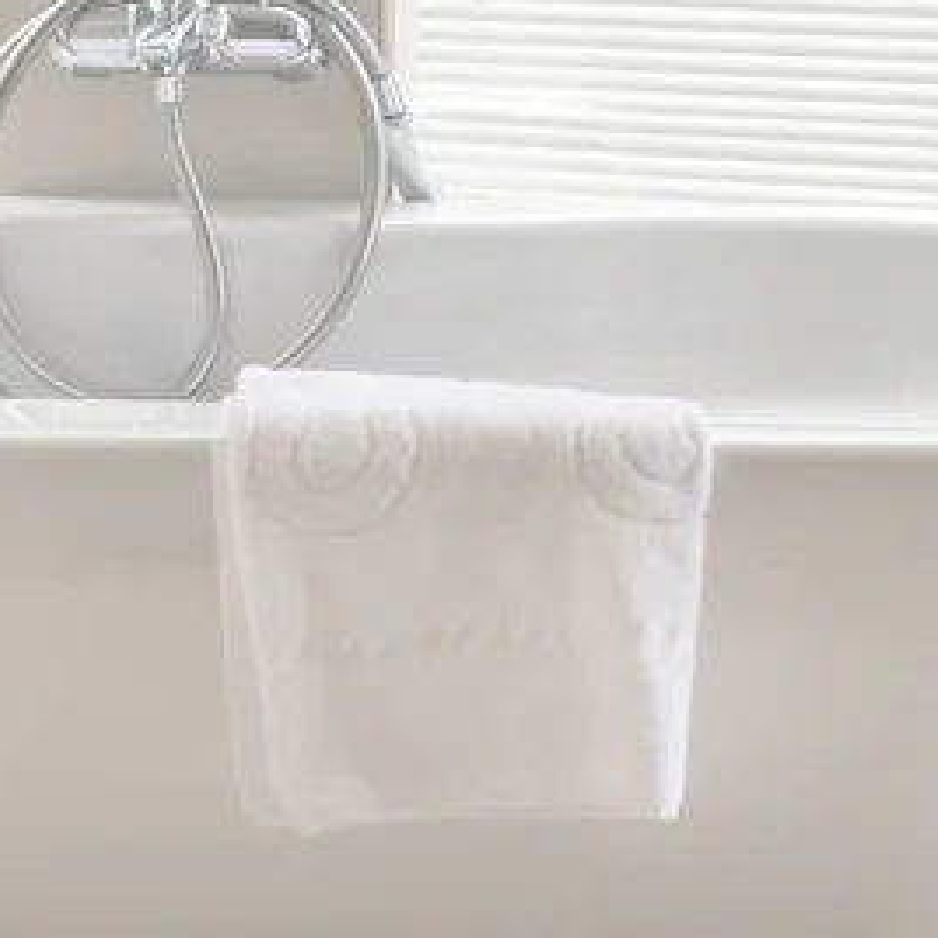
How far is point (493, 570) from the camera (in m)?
1.74
